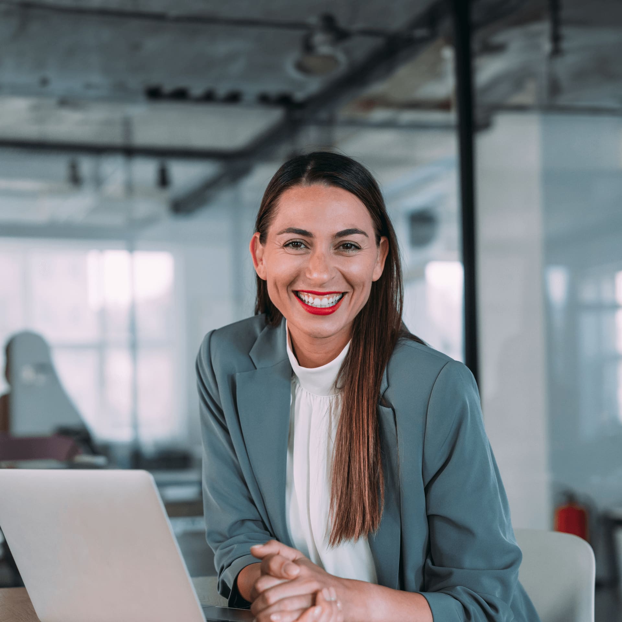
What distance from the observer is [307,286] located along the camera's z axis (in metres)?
1.31

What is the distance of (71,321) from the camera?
4.09 metres

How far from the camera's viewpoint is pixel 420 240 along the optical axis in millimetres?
4184

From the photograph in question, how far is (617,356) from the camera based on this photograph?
310 cm

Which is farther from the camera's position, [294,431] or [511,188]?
[511,188]

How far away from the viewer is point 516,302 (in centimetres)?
368

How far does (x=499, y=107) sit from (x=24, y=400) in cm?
282

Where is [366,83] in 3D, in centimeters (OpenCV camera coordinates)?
(32, -130, 443)

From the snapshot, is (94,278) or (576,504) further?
(94,278)

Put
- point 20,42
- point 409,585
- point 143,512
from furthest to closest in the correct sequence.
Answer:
point 20,42 → point 409,585 → point 143,512

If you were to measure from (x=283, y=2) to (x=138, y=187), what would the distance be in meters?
1.26

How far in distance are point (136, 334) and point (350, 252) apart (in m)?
3.06

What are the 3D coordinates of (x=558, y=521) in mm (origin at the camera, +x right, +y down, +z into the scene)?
(1068, 906, 3348)

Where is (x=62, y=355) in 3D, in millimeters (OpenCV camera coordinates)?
(-1303, 232, 4078)

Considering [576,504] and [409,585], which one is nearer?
[409,585]

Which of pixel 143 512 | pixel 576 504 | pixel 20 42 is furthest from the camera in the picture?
pixel 20 42

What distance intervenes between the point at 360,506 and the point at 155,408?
3084mm

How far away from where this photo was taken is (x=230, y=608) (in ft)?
3.69

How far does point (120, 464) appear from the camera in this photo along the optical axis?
13.5ft

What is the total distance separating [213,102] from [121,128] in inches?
21.4

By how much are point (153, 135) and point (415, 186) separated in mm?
1479

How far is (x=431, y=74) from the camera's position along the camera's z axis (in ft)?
13.8

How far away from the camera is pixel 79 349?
4.09 meters
